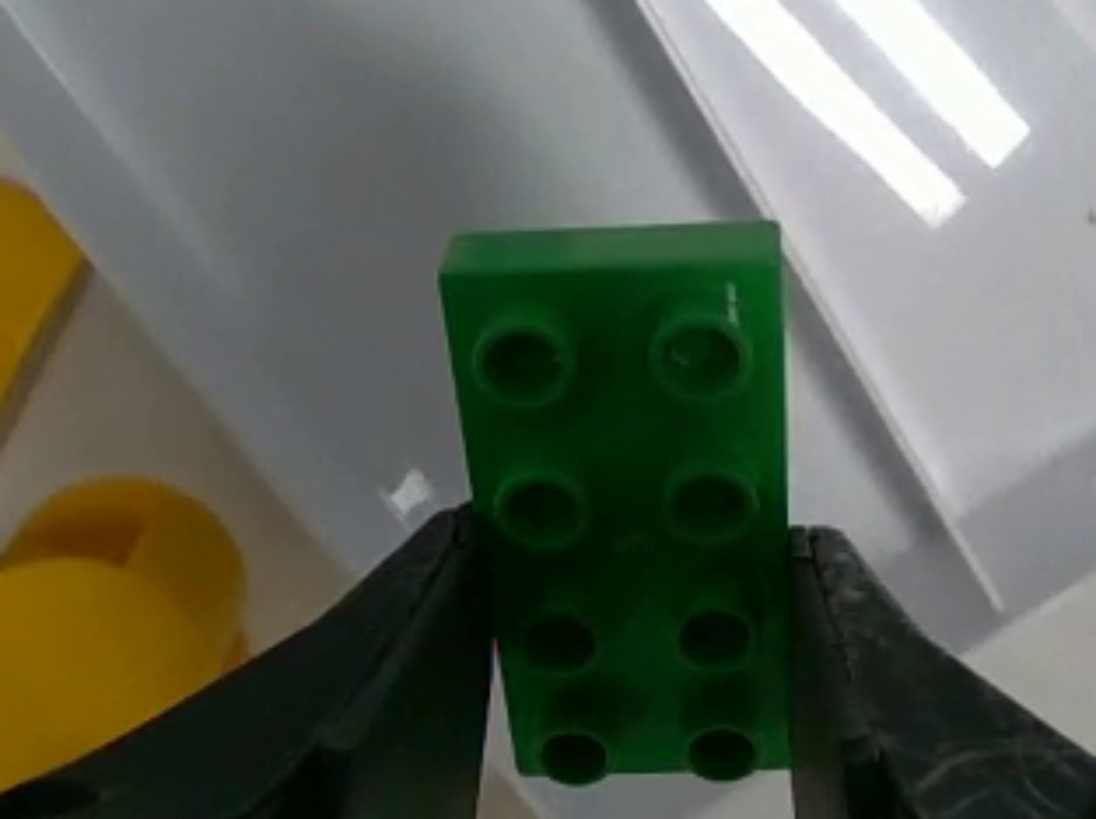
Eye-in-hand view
the small green brick, width
Give it in centimeters. Just the number. -> 3.0
Checking: how far is the small green brick from my camera right now? Give it in centimeters. Just the number. -> 12.9
